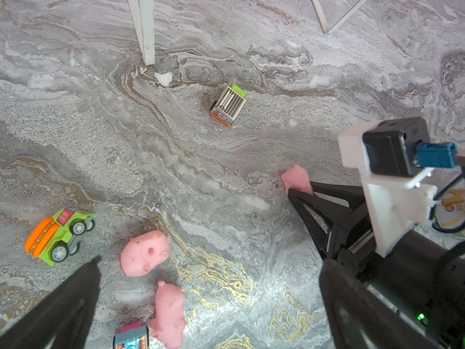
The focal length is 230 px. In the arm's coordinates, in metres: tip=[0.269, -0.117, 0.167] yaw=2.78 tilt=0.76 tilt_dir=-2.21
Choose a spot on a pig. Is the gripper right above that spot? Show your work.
Pig: at (145, 252)
Going straight down, the gripper lands at: (173, 232)
Offset right in the picture ≈ -0.026 m
Offset up in the picture ≈ -0.012 m
Picture right, in the arm's axes = (cos(yaw), sin(yaw)) = (cos(2.78), sin(2.78)) = (-0.935, 0.354)
Picture up, in the arm's axes = (-sin(yaw), cos(yaw)) = (-0.354, -0.935)
Move = offset right × picture right + offset up × picture up = -0.026 × (-0.935, 0.354) + (-0.012) × (-0.354, -0.935) = (0.029, 0.002) m
New position = tip + move = (0.269, -0.117) + (0.029, 0.002) = (0.298, -0.115) m
Length of the move = √(0.029² + 0.002²) = 0.029 m
Lined up (within 0.02 m)? 0.029 ≥ 0.02, so no
